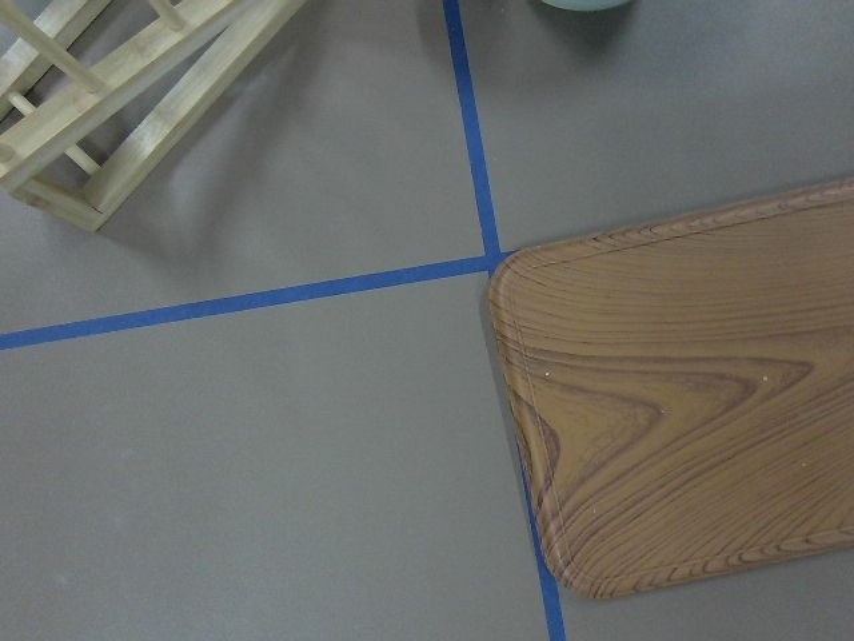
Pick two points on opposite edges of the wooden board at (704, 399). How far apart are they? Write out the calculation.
Actual size ≈ 21.0 cm
Edges: (667, 222), (741, 568)
Size in pixels = sqrt((741 - 667)^2 + (568 - 222)^2) = 354 px
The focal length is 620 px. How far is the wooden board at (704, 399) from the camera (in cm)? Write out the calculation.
Depth = focal length * actual size / size in pixels = 620 * 21.0 / 354 = 36.8 cm
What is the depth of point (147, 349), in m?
0.398
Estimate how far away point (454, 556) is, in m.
0.382
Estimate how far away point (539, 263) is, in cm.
38.0
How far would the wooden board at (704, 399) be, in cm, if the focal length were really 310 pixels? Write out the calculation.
Depth = focal length * actual size / size in pixels = 310 * 21.0 / 354 = 18.4 cm
